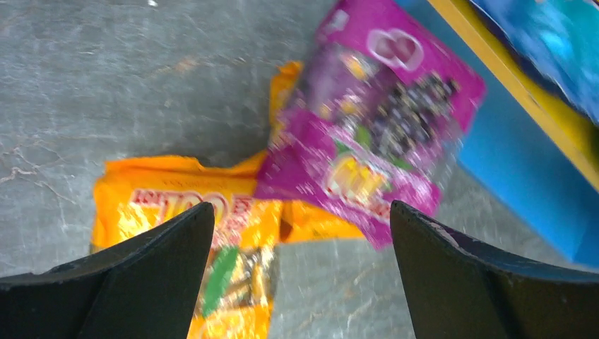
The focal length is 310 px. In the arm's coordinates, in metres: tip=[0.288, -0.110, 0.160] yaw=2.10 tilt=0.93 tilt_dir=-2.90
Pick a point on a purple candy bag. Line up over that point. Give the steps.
Purple candy bag: pixel (377, 114)
Going straight down, the gripper lands at: (267, 197)
Error right in the picture ≈ 0.067 m
Error up in the picture ≈ 0.055 m
Picture right, in the arm's axes = (cos(yaw), sin(yaw)) = (cos(2.10), sin(2.10)) = (-0.505, 0.863)
Picture up, in the arm's axes = (-sin(yaw), cos(yaw)) = (-0.863, -0.505)
Move = error right * picture right + error up * picture up = 0.067 * (-0.505, 0.863) + 0.055 * (-0.863, -0.505) = (-0.081, 0.030) m
New position = tip + move = (0.288, -0.110) + (-0.081, 0.030) = (0.207, -0.080) m
Length of the move = sqrt((-0.081)^2 + 0.030^2) = 0.086 m
Lined up before the move (within 0.02 m)? 0.086 >= 0.02, so no
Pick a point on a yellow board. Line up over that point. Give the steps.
Yellow board: pixel (573, 132)
Going straight down, the gripper lands at: (267, 197)
Error right in the picture ≈ 0.235 m
Error up in the picture ≈ 0.047 m
Picture right, in the arm's axes = (cos(yaw), sin(yaw)) = (cos(2.10), sin(2.10)) = (-0.505, 0.863)
Picture up, in the arm's axes = (-sin(yaw), cos(yaw)) = (-0.863, -0.505)
Move = error right * picture right + error up * picture up = 0.235 * (-0.505, 0.863) + 0.047 * (-0.863, -0.505) = (-0.159, 0.179) m
New position = tip + move = (0.288, -0.110) + (-0.159, 0.179) = (0.129, 0.069) m
Length of the move = sqrt((-0.159)^2 + 0.179^2) = 0.239 m
Lined up before the move (within 0.02 m)? 0.239 >= 0.02, so no
